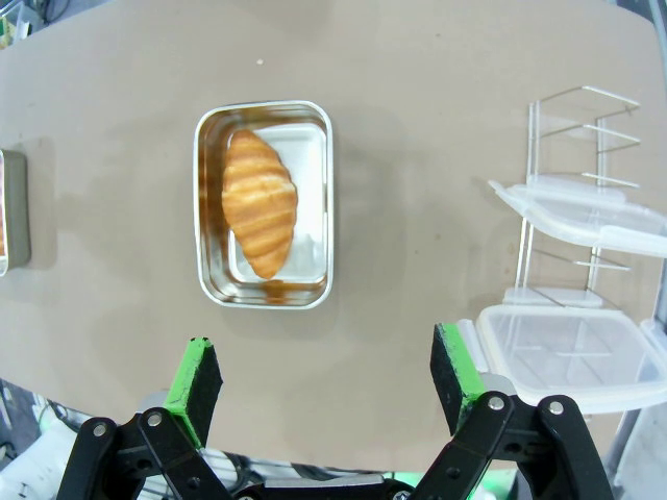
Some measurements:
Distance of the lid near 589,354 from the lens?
273 mm
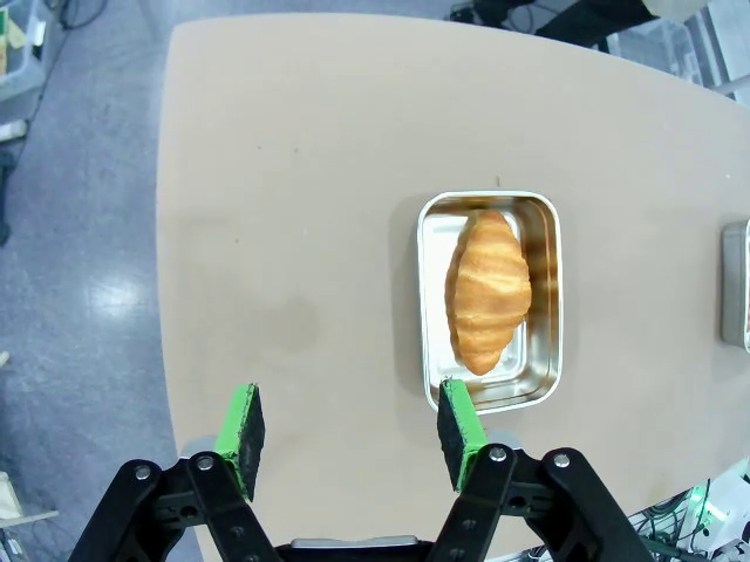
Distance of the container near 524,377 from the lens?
390 mm
